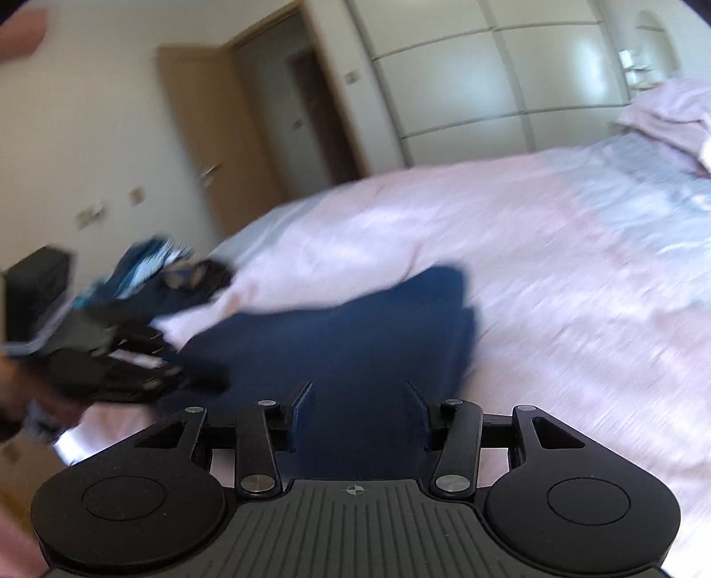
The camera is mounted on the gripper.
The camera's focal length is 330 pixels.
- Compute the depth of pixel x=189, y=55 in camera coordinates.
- 176.7 cm.
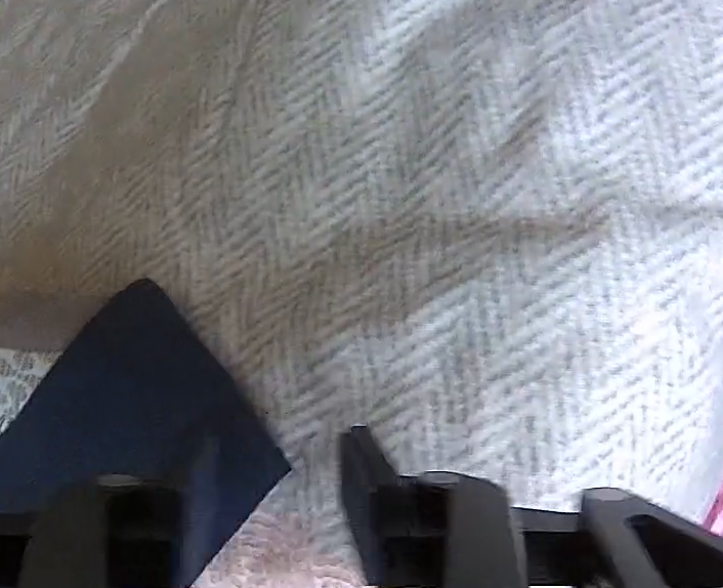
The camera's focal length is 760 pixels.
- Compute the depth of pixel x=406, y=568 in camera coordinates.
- 9.4 cm.
